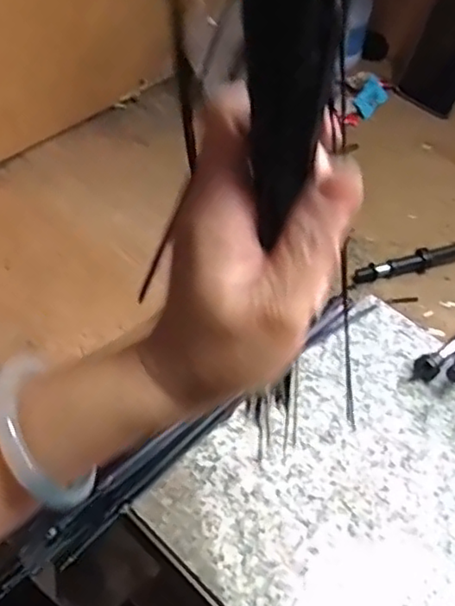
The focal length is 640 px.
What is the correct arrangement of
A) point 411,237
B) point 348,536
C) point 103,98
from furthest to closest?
point 103,98 > point 411,237 > point 348,536

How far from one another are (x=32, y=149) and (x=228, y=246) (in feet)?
1.649

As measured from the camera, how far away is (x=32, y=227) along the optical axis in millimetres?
598

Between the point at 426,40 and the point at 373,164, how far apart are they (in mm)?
160

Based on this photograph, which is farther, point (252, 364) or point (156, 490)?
point (156, 490)

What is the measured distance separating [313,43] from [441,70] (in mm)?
591

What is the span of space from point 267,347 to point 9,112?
0.482 meters

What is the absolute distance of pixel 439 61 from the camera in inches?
27.73

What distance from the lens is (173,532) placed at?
0.392 meters

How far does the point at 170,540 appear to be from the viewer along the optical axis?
38.9cm

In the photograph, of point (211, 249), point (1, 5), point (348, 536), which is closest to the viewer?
point (211, 249)

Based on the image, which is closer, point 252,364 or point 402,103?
point 252,364

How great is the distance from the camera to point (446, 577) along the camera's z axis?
0.380 meters

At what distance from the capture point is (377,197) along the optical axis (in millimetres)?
638

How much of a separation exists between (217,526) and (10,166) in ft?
1.418

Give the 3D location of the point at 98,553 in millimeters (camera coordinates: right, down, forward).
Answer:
(-184, 359, 905)

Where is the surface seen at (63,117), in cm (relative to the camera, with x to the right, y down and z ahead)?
(-16.6, -18.7, 66.2)

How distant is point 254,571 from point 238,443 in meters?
0.085

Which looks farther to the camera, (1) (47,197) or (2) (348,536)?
(1) (47,197)

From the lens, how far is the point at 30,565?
371 millimetres

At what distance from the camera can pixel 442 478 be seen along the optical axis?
0.423m

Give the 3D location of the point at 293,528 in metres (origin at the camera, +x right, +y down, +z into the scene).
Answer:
(0.042, 0.142, 0.396)

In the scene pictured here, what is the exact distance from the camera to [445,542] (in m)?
0.394
